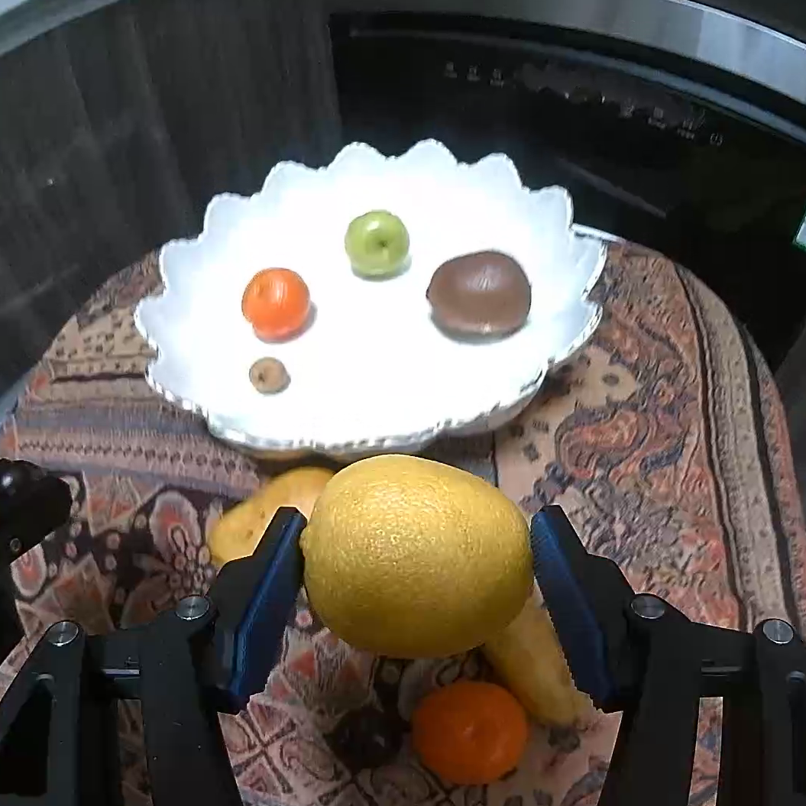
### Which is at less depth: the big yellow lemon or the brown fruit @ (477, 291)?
big yellow lemon

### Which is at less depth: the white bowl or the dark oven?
white bowl

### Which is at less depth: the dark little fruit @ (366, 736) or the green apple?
dark little fruit

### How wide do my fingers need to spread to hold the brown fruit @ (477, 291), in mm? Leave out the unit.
61

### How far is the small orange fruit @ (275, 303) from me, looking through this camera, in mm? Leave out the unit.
287

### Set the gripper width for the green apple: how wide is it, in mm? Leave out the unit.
45

